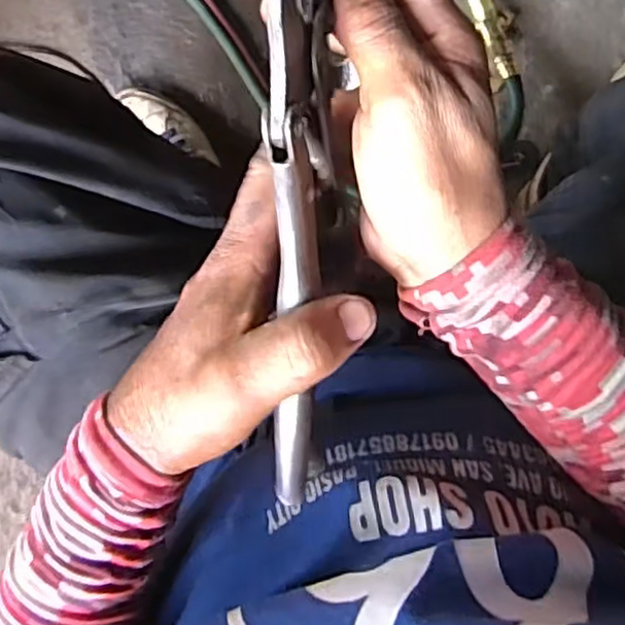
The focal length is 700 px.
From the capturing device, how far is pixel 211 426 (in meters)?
0.27

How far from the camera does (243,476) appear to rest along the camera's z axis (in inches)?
13.70

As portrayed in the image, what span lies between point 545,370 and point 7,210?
0.28 meters

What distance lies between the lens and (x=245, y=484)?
13.58 inches

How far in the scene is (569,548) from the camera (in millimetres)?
286

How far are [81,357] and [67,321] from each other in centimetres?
2.4

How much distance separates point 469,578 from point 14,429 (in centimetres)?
28.5

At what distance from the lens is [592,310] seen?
10.39 inches

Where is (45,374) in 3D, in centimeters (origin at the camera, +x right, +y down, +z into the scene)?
(-15.2, 3.2, 40.7)

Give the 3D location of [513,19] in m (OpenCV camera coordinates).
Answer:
(0.225, -0.330, 0.750)

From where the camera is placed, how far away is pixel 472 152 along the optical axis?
238 millimetres

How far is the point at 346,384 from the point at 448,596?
0.17 metres

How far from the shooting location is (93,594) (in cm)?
30.5

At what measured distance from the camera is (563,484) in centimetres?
32.4

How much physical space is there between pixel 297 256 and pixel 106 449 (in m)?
0.11

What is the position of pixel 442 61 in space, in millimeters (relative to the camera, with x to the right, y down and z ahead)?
(46, -90, 239)

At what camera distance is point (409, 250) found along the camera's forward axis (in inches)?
10.19

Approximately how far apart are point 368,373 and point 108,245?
0.17m
